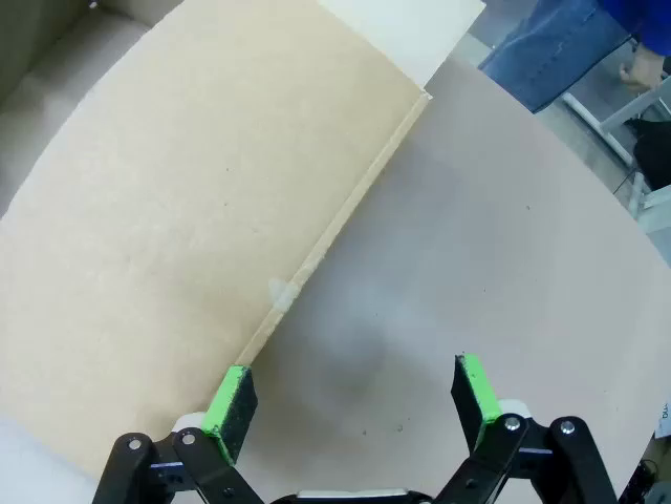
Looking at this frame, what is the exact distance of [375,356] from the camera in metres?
0.26

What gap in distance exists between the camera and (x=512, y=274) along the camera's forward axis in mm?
285

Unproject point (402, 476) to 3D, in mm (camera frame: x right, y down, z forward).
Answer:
(48, 160, 249)

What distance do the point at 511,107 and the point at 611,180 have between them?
157.4 cm

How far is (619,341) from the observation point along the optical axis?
0.29 metres

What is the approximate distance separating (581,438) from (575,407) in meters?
0.26

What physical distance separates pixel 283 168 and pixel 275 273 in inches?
1.71

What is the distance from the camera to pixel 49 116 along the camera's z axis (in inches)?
9.84

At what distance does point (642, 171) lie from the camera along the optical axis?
1.43 m

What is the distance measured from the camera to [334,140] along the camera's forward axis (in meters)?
0.16

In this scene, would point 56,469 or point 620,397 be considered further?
point 620,397

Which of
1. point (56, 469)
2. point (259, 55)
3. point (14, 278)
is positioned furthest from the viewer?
point (56, 469)

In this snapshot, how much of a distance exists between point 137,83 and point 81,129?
3.0 cm

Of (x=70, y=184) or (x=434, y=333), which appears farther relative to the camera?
(x=434, y=333)

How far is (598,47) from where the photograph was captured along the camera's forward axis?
54.8cm

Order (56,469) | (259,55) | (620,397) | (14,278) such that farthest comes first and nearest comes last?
(620,397) > (56,469) > (259,55) > (14,278)

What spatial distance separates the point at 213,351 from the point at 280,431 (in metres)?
0.13

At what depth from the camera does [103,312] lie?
0.416 feet

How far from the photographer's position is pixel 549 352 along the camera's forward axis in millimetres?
280

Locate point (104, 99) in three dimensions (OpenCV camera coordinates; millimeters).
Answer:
(-96, -66, 125)

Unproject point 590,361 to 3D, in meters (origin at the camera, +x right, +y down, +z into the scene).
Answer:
(0.231, 0.092, 0.284)

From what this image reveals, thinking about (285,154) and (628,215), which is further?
(628,215)

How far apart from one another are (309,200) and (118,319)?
0.09 metres
